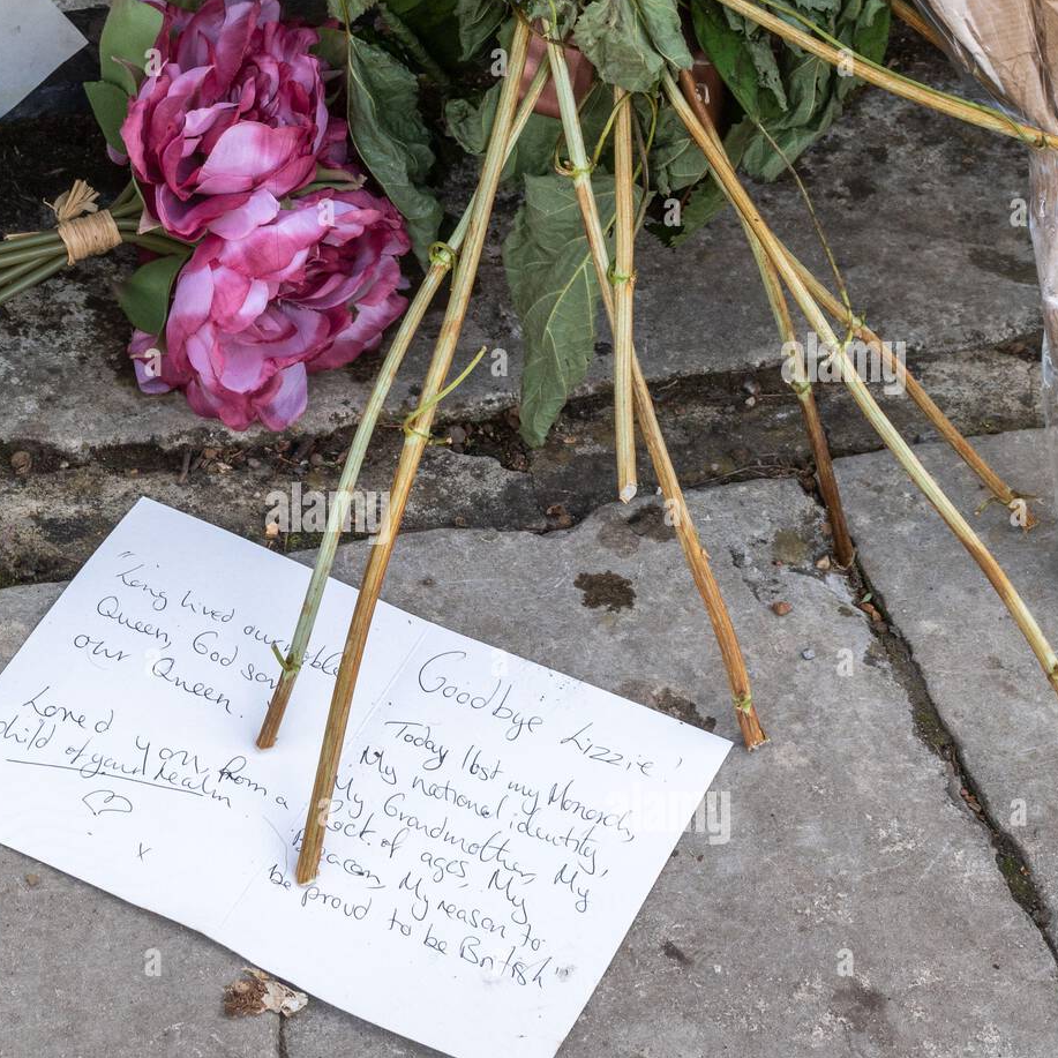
Query: Can u tell how long the pink peony flower at x=277, y=308 is
Answer in inches. Answer in JSON.
Result: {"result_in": 4.5}
Query: What's the range from the camera to the pink peony flower at x=277, y=308? Answer in inches. Answer in JSON.
Result: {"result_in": 34.1}
Query: Say the depth of the white paper card at x=418, y=812. Answer in inches. Answer in JSON.
Result: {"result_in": 31.5}
Query: I'm wondering how far the flower stem at x=411, y=469 is from the white paper card at x=418, y=812. Answer in inches. Answer in JSON.
Result: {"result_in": 5.2}
